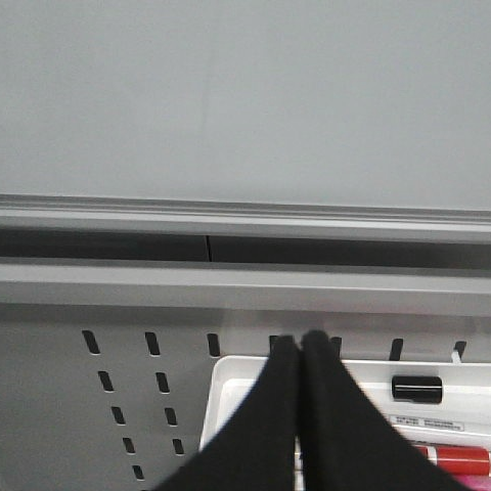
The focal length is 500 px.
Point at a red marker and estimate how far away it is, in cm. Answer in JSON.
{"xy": [454, 458], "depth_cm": 29.0}
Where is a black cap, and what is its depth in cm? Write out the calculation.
Position in the image: (415, 387)
Endpoints: (392, 389), (442, 389)
Apparent size = 442 − 392 = 50 px
True size ≈ 3.2 cm
Distance = focal length × true size / apparent size = 500 × 3.2 / 50 = 32.0 cm
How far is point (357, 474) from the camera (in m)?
0.064
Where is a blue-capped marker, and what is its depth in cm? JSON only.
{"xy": [454, 431], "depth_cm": 30.5}
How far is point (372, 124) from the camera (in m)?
0.227
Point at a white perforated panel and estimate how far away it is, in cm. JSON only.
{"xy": [128, 380], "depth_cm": 35.7}
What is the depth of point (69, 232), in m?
0.271
